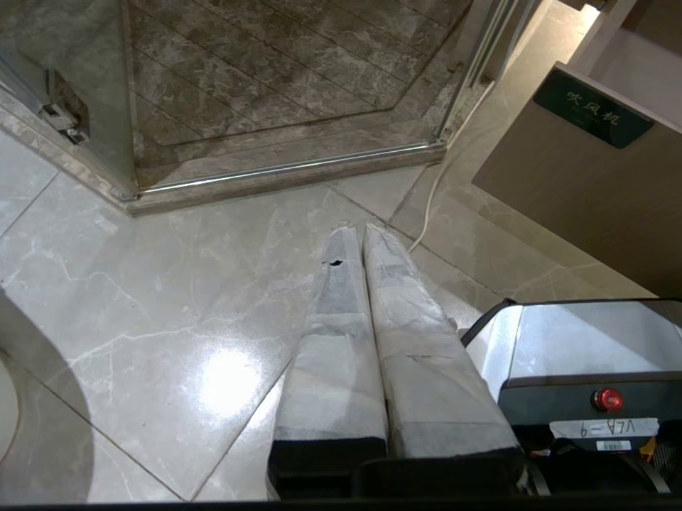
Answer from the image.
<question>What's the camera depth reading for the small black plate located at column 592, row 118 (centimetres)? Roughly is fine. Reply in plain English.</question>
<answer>That's 43 cm.</answer>
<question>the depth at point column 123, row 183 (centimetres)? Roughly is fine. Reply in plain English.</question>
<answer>I'd say 73 cm.</answer>
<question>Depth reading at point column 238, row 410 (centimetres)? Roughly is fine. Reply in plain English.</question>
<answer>Estimated at 71 cm.</answer>
